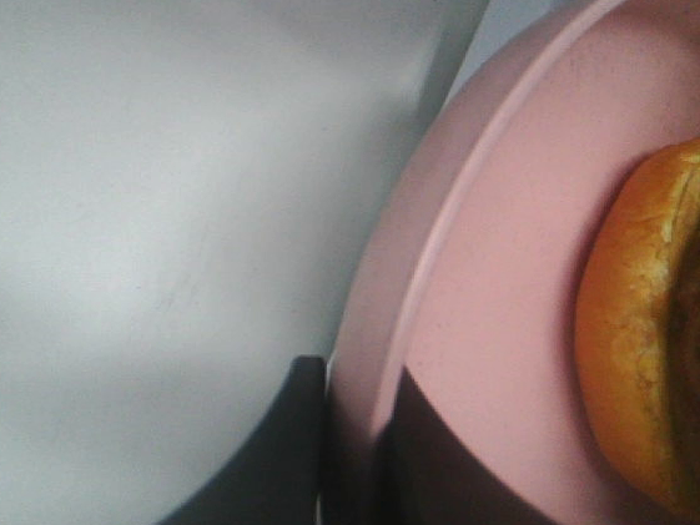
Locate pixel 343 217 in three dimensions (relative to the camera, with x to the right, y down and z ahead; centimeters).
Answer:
(-0.2, -1.7, 23.5)

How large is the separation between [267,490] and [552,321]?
98 millimetres

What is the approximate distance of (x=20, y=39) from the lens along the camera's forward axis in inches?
6.42

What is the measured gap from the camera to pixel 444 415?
132 mm

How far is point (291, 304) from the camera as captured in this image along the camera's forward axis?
22.8cm

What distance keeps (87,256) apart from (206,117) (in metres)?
0.056

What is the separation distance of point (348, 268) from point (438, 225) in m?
0.154

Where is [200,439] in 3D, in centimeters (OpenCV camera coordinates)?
(-5.1, 6.1, 21.7)

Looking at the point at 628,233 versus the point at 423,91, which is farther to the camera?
the point at 423,91

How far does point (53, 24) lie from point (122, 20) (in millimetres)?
19

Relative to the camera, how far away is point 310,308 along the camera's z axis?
0.766ft

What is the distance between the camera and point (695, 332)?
137 millimetres

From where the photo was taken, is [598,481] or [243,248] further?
[243,248]

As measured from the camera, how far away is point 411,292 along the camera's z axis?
0.284 ft

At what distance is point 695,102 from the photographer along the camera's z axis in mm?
154

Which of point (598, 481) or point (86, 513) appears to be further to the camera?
point (86, 513)

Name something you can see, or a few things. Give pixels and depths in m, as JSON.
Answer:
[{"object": "bun", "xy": [640, 338], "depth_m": 0.138}]

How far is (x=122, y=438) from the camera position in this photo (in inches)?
7.90
